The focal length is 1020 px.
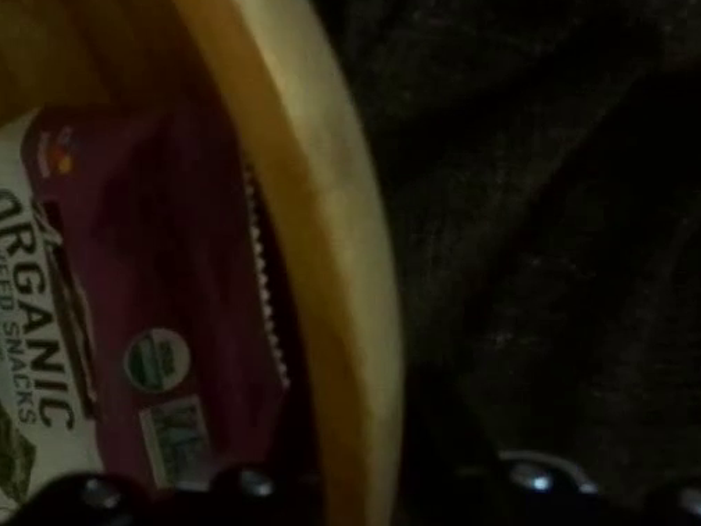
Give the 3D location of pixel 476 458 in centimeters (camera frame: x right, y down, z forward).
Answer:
(1.6, 2.6, 13.6)

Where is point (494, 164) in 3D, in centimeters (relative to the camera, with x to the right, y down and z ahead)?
(4.7, -3.3, 36.2)

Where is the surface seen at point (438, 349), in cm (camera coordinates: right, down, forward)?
(3.2, 3.3, 39.8)

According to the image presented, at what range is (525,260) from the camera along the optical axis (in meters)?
0.394

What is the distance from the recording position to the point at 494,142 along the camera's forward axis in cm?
36.2

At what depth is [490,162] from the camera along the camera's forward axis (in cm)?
36.2

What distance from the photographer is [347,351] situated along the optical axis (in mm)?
119

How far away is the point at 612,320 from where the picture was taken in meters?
0.391

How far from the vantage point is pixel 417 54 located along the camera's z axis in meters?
0.351

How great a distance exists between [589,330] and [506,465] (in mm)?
267

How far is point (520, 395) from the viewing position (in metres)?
0.403

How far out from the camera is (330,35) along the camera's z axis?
347 millimetres

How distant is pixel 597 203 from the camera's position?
0.387 m

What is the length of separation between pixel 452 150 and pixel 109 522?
10.55 inches
